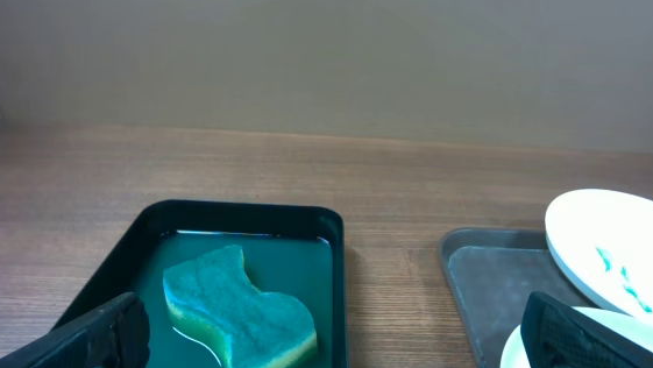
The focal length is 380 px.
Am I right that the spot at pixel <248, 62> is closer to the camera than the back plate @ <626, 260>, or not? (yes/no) no
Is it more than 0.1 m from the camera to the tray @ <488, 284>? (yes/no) yes
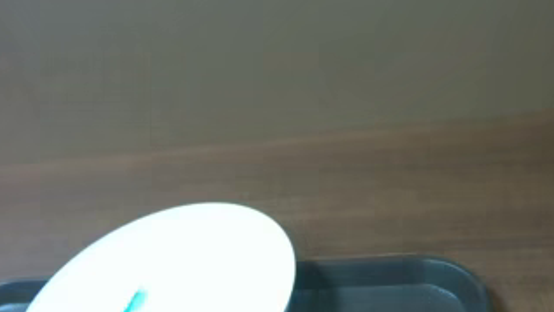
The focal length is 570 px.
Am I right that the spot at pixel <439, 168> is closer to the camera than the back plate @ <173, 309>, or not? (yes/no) no
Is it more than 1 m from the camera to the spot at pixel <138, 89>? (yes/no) no
